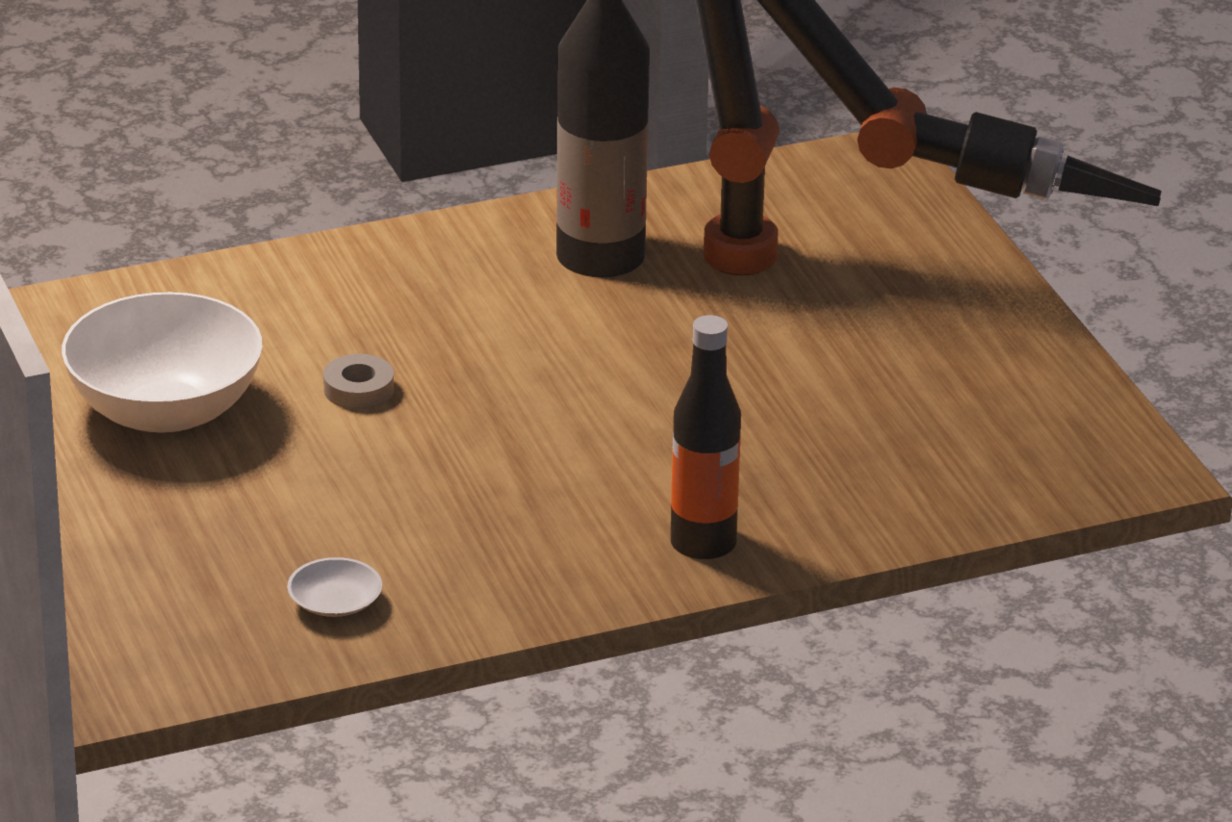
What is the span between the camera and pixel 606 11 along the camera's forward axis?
4314 millimetres

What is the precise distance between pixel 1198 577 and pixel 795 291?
135.2 centimetres

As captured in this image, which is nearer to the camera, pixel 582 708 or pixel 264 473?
pixel 264 473

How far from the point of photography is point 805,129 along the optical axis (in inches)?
256.79

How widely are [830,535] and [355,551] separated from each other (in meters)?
0.428

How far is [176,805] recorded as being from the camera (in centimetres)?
522.5

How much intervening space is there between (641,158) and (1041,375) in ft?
1.454

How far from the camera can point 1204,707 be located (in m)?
5.407

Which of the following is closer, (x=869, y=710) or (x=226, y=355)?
(x=226, y=355)

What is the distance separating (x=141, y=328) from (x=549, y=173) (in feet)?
7.097

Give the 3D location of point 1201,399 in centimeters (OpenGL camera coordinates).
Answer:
(76.9, 1.5, -595.7)

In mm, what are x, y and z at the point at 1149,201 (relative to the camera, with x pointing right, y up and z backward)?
(507, 199, -4305)

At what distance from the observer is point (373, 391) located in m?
4.244

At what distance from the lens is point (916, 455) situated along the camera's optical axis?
13.785 ft

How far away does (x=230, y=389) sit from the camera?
416.5 centimetres

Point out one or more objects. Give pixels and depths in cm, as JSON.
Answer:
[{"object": "bowl", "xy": [163, 359], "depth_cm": 429.1}]

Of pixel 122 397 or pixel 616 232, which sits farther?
pixel 616 232

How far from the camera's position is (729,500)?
158.84 inches
